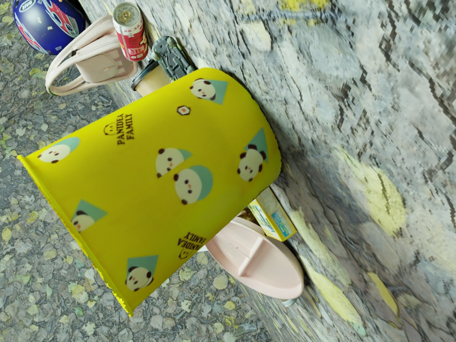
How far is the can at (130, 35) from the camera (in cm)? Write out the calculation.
Edge pixels: (123, 2), (137, 61)
Real size ~ 11.7 cm
Size in the image = sqrt((137 - 123)**2 + (61 - 2)**2) = 61 px
Focal length ~ 440 px
Depth = focal length * real size / size in the image = 440 * 11.7 / 61 = 84.4 cm
